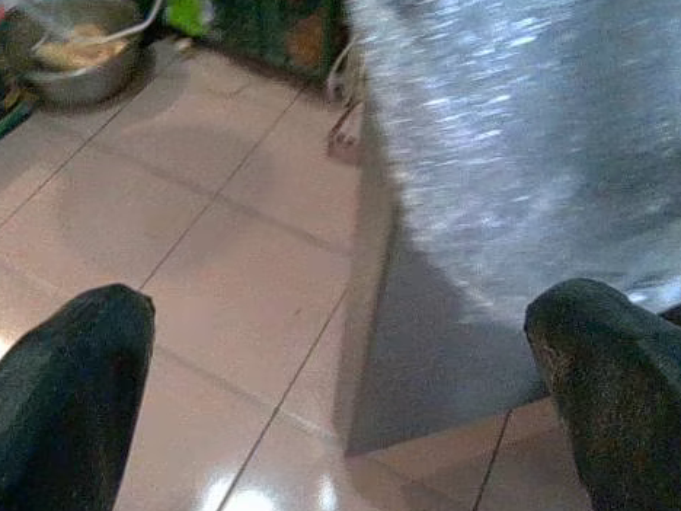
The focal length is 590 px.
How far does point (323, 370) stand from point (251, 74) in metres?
0.656

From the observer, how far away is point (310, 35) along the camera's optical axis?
1.066 m

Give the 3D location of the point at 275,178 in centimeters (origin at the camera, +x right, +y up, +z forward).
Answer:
(-11.6, 13.6, 102.7)

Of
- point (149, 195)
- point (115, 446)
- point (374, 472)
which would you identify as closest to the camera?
point (115, 446)

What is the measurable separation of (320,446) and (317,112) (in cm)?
62.9

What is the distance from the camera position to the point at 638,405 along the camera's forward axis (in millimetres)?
74

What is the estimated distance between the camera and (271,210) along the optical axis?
988mm

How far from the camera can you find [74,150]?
106.8 cm

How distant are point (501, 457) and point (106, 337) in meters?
0.787

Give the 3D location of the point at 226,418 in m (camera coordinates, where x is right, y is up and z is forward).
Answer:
(-0.162, -0.229, 0.809)

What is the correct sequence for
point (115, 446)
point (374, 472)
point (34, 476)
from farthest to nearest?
point (374, 472) → point (115, 446) → point (34, 476)

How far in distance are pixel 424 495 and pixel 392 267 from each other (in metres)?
0.492

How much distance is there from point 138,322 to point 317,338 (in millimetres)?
784

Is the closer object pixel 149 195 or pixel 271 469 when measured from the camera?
pixel 271 469

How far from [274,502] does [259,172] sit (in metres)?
0.553

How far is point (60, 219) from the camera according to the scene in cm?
97.5

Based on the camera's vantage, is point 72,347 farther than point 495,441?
No

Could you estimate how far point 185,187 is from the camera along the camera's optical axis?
3.335 ft

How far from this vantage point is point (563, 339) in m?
0.093

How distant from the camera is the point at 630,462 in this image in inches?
2.99

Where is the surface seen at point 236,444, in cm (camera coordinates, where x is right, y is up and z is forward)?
(-14.4, -26.0, 79.1)

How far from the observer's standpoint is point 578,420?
9.0 centimetres

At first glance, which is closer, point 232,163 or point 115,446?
point 115,446
